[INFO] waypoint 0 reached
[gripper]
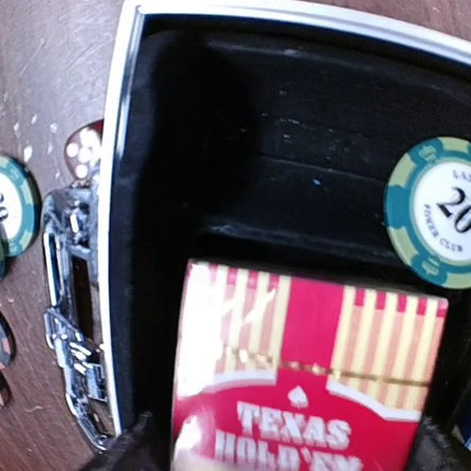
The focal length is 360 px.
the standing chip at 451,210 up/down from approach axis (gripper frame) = 61 millimetres up
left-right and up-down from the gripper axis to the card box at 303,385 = 4 millimetres right; 29 millimetres up
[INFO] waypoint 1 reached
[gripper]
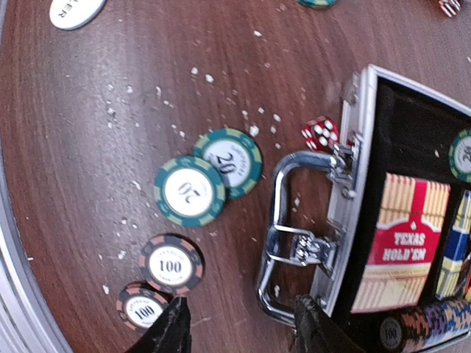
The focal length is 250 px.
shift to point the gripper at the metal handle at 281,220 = 22 millimetres right; 8 millimetres up
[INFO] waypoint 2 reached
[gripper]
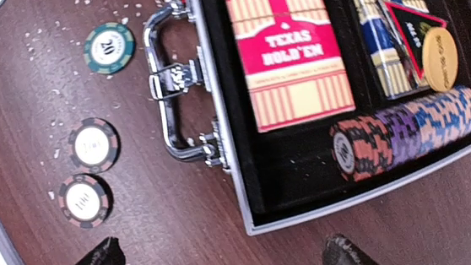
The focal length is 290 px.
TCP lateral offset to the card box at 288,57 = 40 millimetres right
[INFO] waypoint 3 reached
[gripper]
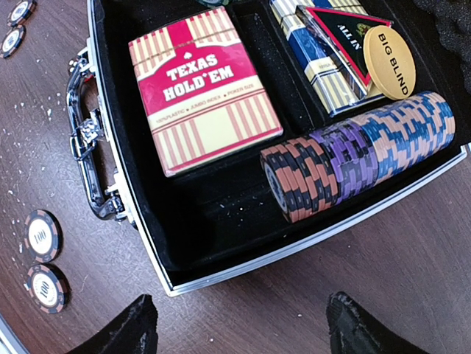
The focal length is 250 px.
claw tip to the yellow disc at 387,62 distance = 149 millimetres
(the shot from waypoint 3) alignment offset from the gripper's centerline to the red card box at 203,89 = 21 millimetres left; 78 millimetres up
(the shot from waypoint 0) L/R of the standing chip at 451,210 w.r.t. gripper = right
